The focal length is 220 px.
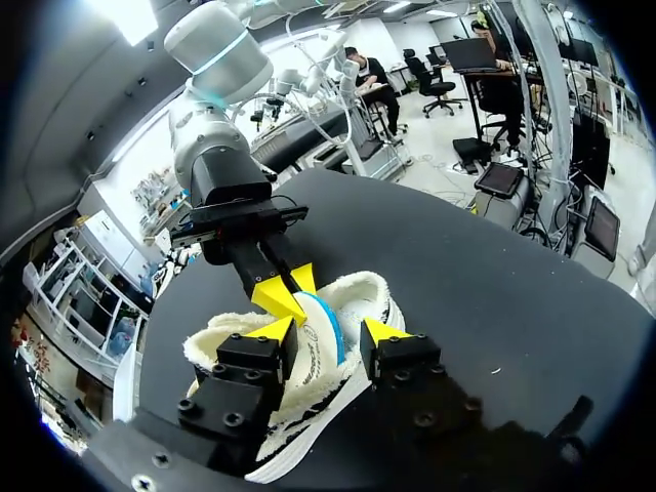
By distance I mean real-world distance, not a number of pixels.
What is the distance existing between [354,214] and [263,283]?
0.21m

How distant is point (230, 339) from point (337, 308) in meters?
0.10

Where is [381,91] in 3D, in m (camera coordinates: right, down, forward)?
(0.565, -1.635, 1.917)

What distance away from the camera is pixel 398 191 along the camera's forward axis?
311mm

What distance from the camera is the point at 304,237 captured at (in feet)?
1.11

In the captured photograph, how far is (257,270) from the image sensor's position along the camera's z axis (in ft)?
0.47

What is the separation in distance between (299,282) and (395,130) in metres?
2.79

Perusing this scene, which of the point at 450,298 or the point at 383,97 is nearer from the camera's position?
the point at 450,298

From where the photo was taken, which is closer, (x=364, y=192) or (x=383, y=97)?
(x=364, y=192)

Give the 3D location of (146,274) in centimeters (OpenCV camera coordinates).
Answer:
(-332.1, 60.1, 282.6)

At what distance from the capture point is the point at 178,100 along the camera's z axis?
0.21 m

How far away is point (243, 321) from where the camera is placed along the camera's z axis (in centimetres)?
13.2

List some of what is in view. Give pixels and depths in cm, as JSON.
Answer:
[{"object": "insole", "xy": [320, 343], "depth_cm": 12.0}]

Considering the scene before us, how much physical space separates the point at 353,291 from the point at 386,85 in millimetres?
2524

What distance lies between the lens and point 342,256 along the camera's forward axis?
0.27 m

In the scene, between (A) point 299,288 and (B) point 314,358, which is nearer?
(B) point 314,358

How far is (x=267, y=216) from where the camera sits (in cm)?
17.5

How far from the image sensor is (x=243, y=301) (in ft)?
0.97
